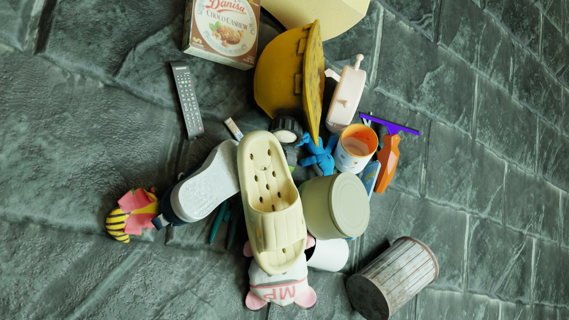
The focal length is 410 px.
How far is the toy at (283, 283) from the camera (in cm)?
79.8
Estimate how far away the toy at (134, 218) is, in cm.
66.5
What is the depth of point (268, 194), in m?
0.672
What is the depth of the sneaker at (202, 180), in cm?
72.1
